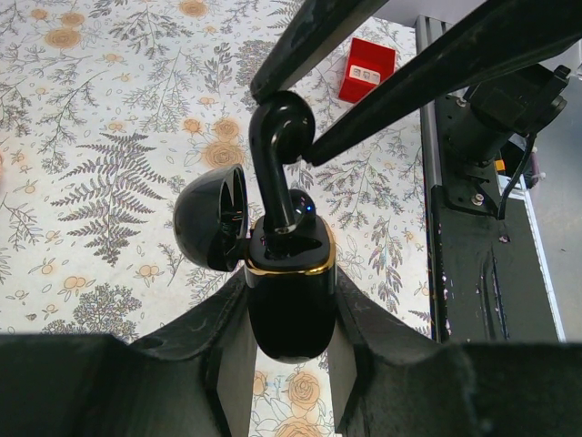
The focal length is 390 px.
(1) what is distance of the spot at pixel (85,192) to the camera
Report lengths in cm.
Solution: roughly 37.8 centimeters
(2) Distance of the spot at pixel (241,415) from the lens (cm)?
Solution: roughly 10.0 centimeters
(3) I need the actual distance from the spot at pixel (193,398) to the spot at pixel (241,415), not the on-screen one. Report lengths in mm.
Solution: roughly 51 millimeters
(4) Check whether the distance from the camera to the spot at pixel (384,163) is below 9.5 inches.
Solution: no
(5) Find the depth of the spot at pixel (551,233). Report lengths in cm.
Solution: roughly 45.9 centimeters
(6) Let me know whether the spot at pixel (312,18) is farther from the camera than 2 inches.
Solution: yes
